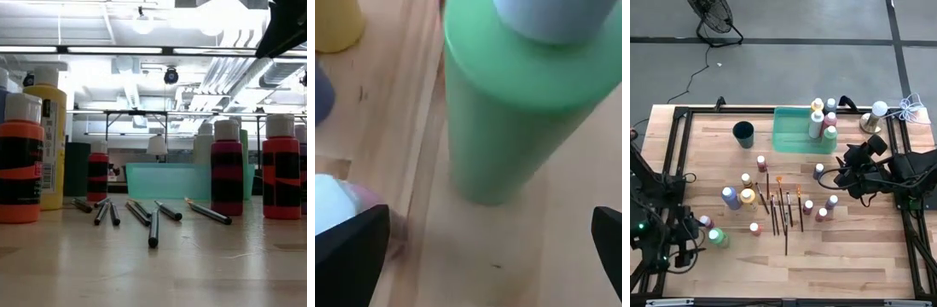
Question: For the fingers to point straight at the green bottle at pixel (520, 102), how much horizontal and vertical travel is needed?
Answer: Right by 0.2 inches and up by 1.8 inches

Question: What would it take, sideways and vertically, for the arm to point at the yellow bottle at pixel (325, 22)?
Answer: Left by 4.1 inches and up by 3.2 inches

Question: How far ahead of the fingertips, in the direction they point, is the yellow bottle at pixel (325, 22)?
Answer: 5.2 inches

